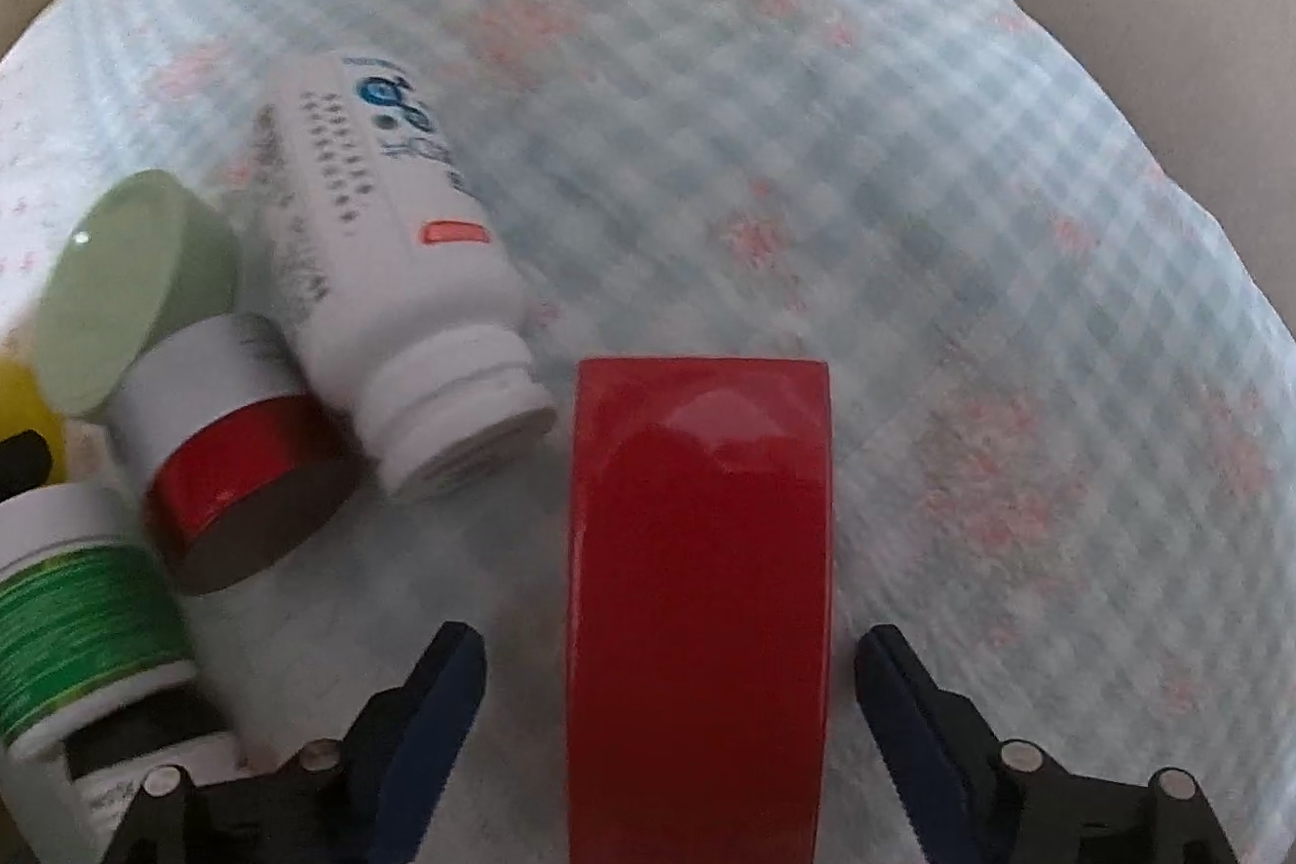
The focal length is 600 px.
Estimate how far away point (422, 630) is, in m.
0.106
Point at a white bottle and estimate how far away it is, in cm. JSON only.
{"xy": [393, 273], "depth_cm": 8.5}
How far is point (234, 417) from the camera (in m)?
0.078
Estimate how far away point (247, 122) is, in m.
0.120
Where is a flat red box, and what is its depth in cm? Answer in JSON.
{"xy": [700, 623], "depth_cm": 8.4}
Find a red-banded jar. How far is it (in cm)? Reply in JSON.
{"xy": [227, 448], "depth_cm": 7.7}
